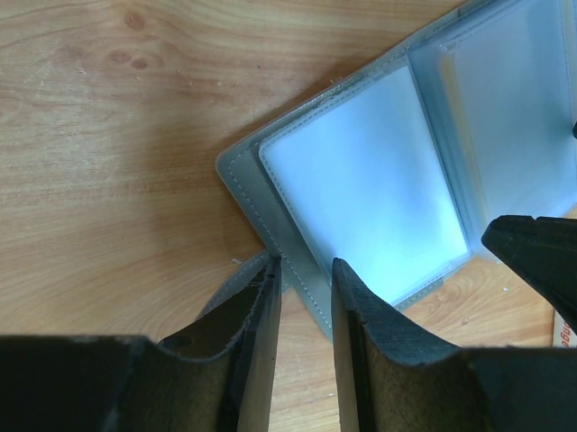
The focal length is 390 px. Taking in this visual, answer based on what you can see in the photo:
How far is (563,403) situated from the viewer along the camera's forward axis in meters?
0.029

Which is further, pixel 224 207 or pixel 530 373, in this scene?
pixel 224 207

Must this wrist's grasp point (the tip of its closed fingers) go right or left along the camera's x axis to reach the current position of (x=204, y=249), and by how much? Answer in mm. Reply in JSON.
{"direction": "left", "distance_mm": 37}

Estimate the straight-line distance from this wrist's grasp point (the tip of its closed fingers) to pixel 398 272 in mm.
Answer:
41

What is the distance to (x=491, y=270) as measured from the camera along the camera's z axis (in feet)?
0.626

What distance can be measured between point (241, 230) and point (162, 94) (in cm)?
5.3

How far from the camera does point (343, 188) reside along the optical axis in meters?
0.141

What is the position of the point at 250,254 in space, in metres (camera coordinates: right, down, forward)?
(-0.014, 0.015, 0.149)

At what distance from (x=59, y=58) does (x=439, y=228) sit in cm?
14.2

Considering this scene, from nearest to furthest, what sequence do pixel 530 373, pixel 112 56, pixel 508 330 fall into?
pixel 530 373
pixel 112 56
pixel 508 330

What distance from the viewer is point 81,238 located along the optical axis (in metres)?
0.130

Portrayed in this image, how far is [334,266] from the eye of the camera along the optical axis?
13.2 cm

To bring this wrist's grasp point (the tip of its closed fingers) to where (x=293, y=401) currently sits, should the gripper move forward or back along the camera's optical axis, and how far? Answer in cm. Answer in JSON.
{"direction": "forward", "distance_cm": 3.4}

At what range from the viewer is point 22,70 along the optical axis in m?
0.109

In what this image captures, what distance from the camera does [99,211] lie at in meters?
0.128

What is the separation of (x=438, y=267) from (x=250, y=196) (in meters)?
0.089

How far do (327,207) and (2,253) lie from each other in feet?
0.346

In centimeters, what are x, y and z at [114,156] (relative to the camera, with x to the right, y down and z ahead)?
(-5.4, -1.9, 12.4)

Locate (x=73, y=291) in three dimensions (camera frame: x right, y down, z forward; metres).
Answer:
(-0.073, 0.026, 0.135)

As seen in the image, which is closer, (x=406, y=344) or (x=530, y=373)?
(x=530, y=373)

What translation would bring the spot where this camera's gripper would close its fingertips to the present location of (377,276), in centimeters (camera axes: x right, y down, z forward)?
(3.0, 0.6, 1.0)

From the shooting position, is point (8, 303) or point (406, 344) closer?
point (406, 344)

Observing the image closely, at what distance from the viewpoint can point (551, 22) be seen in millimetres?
132

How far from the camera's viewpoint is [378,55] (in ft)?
0.443

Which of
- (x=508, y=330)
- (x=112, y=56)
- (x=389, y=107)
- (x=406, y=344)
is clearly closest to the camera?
(x=406, y=344)

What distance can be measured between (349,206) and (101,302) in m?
0.095

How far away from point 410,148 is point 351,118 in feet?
0.088
